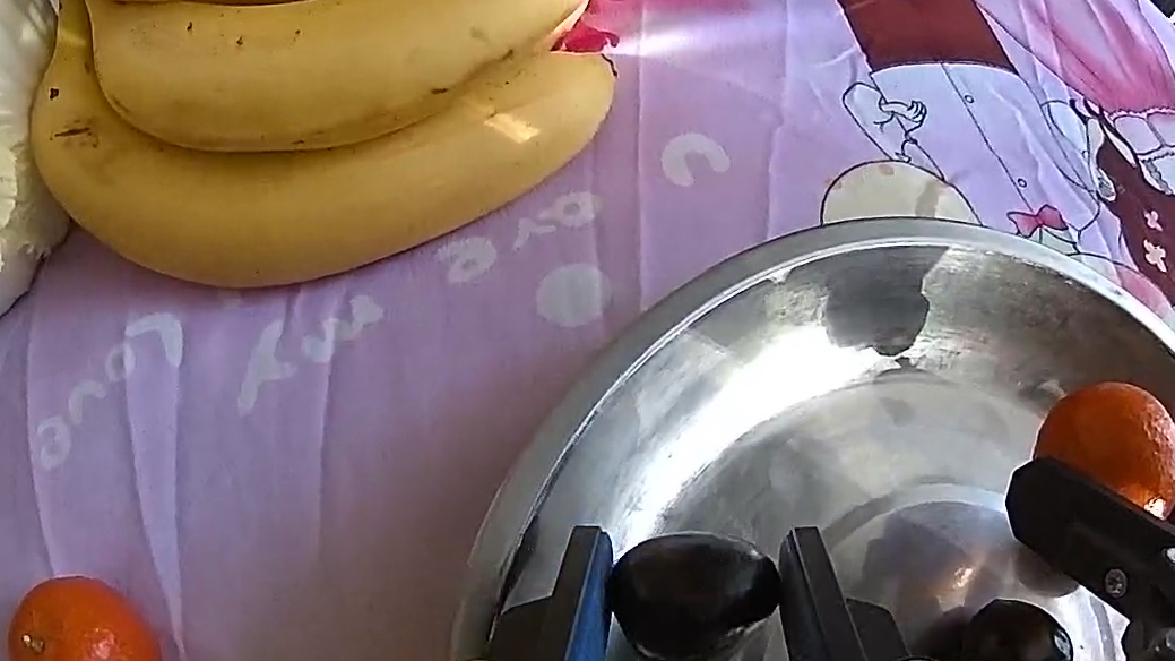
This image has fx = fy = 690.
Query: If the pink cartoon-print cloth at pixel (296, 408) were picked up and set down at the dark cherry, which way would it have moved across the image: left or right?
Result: Right.
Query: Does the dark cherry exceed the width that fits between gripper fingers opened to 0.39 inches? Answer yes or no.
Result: Yes.
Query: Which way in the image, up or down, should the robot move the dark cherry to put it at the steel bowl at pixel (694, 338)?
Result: Up.
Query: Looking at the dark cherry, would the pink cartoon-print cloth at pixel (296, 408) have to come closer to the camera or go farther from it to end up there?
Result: Closer.
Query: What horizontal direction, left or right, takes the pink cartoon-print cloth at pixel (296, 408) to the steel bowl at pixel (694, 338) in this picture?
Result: Right.
